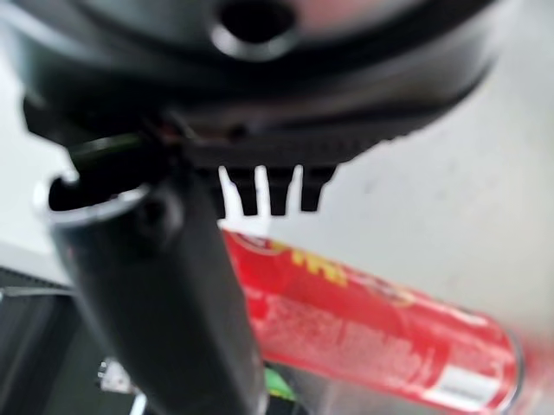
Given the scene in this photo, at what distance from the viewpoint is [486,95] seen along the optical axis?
0.23 m

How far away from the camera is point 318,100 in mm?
48

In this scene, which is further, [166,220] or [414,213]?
[414,213]

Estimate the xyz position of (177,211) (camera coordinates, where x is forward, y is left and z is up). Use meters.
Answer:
(0.056, 0.021, 0.001)

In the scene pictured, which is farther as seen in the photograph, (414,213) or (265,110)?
(414,213)

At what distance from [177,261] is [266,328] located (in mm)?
67

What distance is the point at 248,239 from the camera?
4.71 inches

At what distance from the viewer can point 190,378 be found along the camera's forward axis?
2.57 inches

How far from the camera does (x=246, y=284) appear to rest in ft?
0.35

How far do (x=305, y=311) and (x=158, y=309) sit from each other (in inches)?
2.72

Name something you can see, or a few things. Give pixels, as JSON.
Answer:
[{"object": "red can", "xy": [363, 320]}]

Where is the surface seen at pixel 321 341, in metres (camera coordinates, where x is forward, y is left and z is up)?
(0.112, -0.019, -0.054)

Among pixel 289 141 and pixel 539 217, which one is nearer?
pixel 289 141

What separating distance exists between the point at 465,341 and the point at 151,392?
5.20 inches

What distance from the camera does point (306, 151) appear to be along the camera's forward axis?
0.07 metres

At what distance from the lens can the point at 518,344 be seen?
0.13 meters

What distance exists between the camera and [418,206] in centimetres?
27.4

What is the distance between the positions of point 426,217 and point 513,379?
0.16 meters
